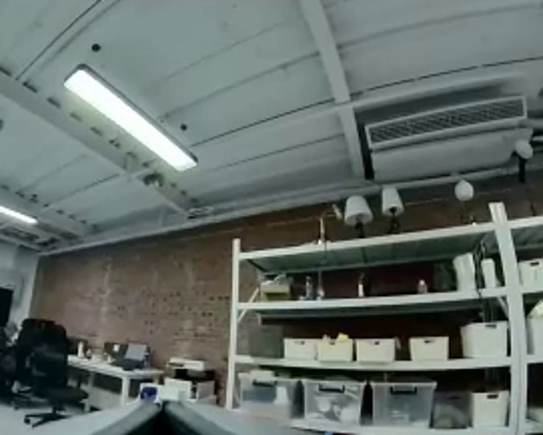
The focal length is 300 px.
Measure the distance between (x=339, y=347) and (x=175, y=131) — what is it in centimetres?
217.9

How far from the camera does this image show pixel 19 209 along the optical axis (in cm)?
303.5

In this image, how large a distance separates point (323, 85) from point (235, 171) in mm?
1342

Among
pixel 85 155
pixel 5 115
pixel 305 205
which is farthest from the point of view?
pixel 305 205

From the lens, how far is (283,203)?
3.33 m

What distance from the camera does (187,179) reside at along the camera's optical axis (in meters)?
3.34

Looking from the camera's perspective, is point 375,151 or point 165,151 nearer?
point 165,151

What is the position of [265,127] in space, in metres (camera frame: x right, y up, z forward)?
(-0.029, 0.754, 2.583)

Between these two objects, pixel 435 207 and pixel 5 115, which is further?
pixel 435 207

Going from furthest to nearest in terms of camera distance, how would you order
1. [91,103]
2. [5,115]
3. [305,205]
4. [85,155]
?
[305,205]
[85,155]
[5,115]
[91,103]

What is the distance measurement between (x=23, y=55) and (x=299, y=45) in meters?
1.87

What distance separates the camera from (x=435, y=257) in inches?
102.11

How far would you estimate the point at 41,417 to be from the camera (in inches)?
82.49

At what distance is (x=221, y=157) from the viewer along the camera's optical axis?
3019 mm

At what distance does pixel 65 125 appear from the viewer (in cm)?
205.2

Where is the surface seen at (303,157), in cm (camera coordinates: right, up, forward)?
(32.5, 59.1, 311.8)

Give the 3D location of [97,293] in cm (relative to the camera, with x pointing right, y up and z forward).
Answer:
(-245.3, -109.1, 372.9)

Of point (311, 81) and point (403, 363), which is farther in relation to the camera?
point (311, 81)

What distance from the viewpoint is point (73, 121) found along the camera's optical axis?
214.2 cm

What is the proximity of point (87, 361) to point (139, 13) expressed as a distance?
3578 millimetres

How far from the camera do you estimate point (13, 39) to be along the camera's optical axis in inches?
53.89

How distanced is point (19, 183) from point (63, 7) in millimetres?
2630

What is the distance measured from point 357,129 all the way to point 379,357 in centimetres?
179.3
